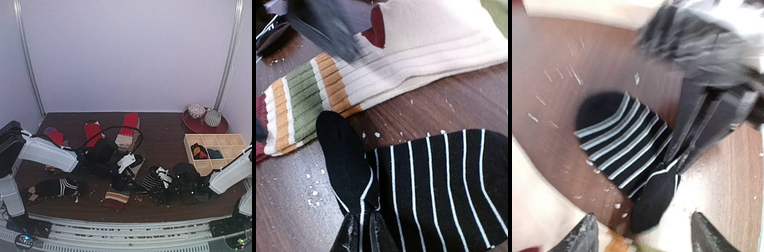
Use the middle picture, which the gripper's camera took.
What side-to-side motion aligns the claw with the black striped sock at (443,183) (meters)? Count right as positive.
0.046
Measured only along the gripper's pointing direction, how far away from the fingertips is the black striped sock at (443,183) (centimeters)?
0.9
